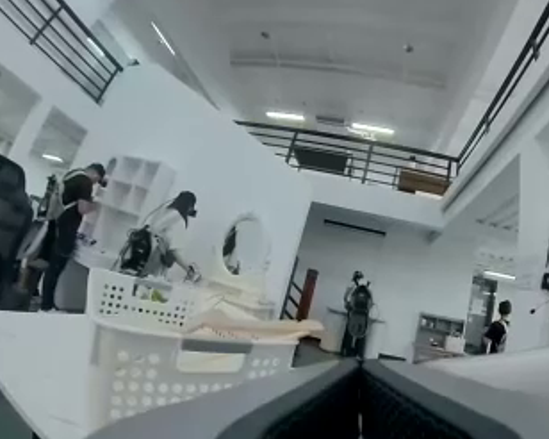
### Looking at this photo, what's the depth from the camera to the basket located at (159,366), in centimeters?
24.7 cm

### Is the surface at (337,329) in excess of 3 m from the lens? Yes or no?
Yes

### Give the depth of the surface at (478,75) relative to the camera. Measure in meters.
3.299 m

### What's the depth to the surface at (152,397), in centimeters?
24.3 cm

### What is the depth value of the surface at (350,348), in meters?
4.169 m

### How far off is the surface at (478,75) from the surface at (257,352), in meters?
5.128 m

